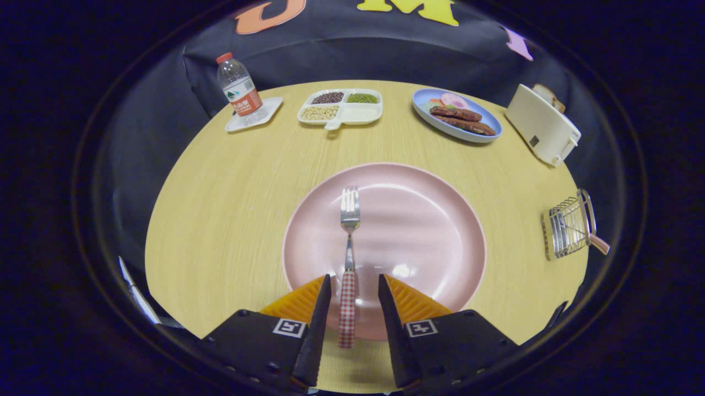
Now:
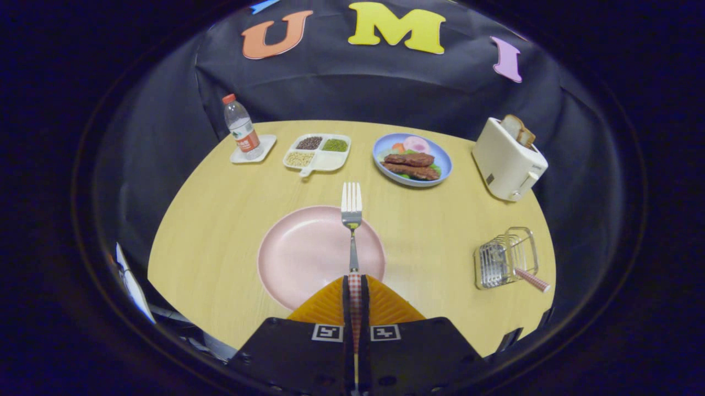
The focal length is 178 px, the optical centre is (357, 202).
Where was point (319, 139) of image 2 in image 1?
[340, 94]
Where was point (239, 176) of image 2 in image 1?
[238, 145]
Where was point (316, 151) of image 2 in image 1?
[341, 104]
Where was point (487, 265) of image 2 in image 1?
[558, 231]
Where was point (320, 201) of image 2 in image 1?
[360, 159]
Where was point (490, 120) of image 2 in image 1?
[522, 86]
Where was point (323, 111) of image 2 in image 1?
[333, 74]
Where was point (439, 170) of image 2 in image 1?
[490, 127]
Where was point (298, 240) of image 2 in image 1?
[342, 217]
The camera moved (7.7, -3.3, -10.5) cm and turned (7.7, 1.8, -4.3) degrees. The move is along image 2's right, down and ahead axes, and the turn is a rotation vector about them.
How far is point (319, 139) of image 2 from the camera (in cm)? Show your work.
In image 1: (340, 94)
Lens distortion: too large to triangulate
Depth by eye ≈ 46.5 cm
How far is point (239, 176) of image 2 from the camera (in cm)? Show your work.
In image 1: (238, 145)
Lens distortion: too large to triangulate
Depth by eye ≈ 38.8 cm
